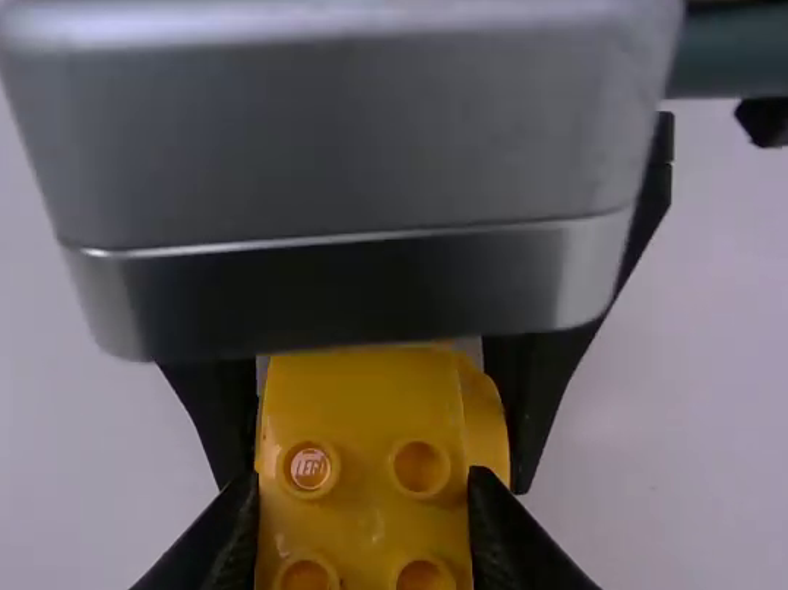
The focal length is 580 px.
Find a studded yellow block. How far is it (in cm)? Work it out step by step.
Position in the image: (364, 522)
Endpoints: (258, 489), (467, 489)
Apparent size = 467 - 258 = 209 px
Physical size: about 3.1 cm
Distance from the camera = focal length * physical size / apparent size = 580 * 3.1 / 209 = 8.6 cm
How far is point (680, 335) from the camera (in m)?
0.169
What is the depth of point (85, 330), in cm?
16.4
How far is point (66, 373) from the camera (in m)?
0.159
